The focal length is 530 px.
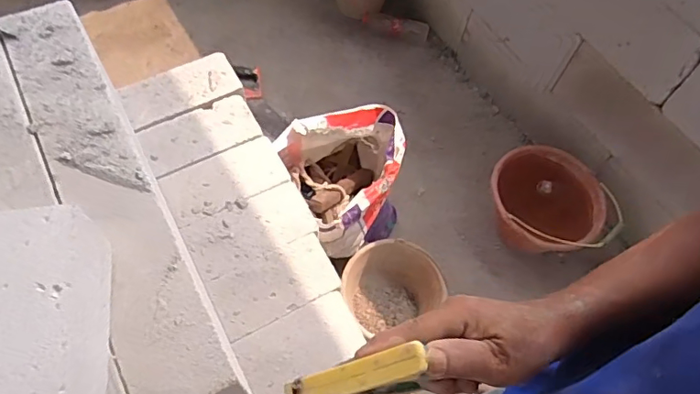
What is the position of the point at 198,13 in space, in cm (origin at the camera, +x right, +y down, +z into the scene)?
(-51.7, -62.6, 180.0)

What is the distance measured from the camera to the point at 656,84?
115.9 centimetres

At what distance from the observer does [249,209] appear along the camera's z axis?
2.746ft

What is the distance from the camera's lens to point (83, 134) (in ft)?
2.130

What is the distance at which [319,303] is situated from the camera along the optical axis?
0.774 metres

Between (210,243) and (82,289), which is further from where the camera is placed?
(210,243)

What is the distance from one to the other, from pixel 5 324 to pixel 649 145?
51.83 inches

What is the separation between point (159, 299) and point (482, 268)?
3.431 feet

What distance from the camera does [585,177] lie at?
136.3 centimetres

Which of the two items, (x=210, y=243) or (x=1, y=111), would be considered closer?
(x=1, y=111)

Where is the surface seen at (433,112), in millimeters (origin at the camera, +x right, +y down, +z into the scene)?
(265, -268, 1667)

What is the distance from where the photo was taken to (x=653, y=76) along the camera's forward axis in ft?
3.790

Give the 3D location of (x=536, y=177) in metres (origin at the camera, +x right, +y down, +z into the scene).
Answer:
(0.487, -0.051, 1.380)

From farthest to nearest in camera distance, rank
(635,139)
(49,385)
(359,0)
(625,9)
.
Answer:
(359,0), (635,139), (625,9), (49,385)

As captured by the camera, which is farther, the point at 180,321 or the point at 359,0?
the point at 359,0

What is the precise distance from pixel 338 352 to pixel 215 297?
0.194m

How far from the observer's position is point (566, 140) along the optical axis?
4.800ft

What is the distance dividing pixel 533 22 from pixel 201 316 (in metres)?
1.184

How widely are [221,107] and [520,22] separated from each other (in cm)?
88.7

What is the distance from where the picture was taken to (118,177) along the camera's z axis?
0.624 meters

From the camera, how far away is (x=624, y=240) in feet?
4.723

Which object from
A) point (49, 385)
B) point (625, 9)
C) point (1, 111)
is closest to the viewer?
point (49, 385)

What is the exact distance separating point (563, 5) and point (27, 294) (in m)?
1.266
